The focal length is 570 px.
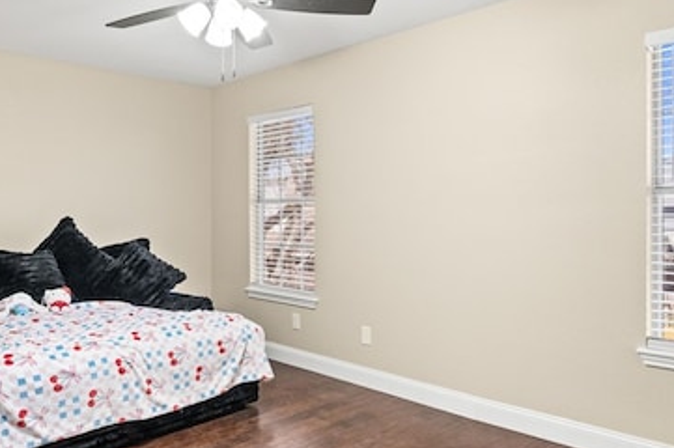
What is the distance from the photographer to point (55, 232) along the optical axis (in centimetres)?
425

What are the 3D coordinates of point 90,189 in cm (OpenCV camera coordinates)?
(-212, -30, 469)

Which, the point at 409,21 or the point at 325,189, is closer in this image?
the point at 409,21

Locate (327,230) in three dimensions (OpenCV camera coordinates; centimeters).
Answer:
(-9, 5, 448)

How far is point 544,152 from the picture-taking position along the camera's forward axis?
10.8ft

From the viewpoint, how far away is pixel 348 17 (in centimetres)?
360

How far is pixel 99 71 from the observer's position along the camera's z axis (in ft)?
15.5

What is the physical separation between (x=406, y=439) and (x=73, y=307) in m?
2.40

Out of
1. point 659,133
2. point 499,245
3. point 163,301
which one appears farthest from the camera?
point 163,301

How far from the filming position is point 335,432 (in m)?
3.31

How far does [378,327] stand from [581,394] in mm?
1414

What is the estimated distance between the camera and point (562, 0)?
3.20 meters

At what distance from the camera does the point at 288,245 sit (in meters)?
4.87

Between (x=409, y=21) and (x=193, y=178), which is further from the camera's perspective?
(x=193, y=178)

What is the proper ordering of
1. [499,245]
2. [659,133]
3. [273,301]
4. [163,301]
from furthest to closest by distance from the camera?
[273,301], [163,301], [499,245], [659,133]

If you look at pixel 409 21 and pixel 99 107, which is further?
pixel 99 107

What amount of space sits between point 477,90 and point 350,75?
3.54 feet

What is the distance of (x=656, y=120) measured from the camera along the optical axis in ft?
9.68

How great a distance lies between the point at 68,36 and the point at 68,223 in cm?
140

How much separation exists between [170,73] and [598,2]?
3390mm

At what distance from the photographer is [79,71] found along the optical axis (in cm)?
459

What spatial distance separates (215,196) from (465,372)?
3.03m

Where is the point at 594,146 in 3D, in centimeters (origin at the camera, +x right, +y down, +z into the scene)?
(135, -41, 311)
